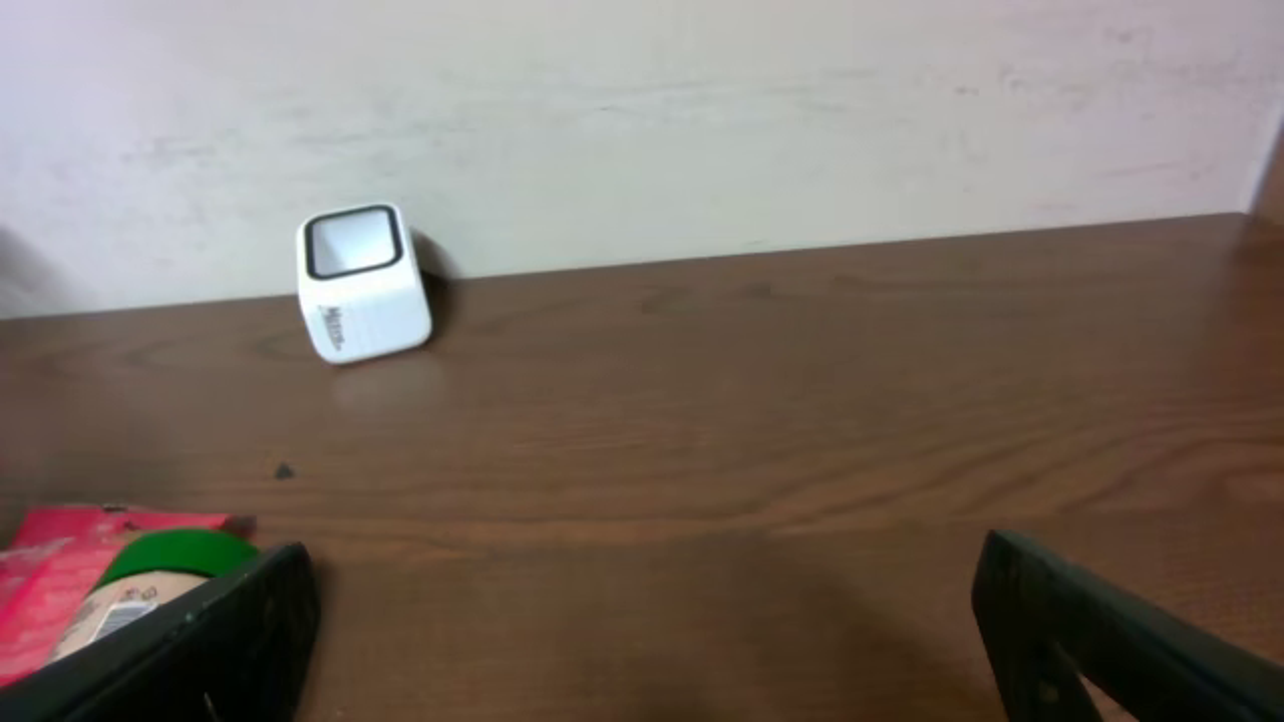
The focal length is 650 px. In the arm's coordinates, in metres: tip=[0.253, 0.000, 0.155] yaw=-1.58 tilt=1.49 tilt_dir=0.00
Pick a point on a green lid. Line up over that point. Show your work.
Green lid: pixel (203, 552)
Going straight down, the gripper lands: below the image
Error right in the image ≈ -0.181 m
Error up in the image ≈ 0.114 m
Image right, in the arm's axes = (cos(yaw), sin(yaw)) = (cos(-1.58), sin(-1.58)) = (-0.009, -1.000)
Image up, in the arm's axes = (-sin(yaw), cos(yaw)) = (1.000, -0.009)
Move = error right × image right + error up × image up = -0.181 × (-0.009, -1.000) + 0.114 × (1.000, -0.009) = (0.116, 0.180) m
Goal = tip + move = (0.253, 0.000) + (0.116, 0.180) = (0.369, 0.180) m
Distance to move = √(0.116² + 0.180²) = 0.214 m
Lined up before the move (within 0.02 m)? 0.214 ≥ 0.02, so no
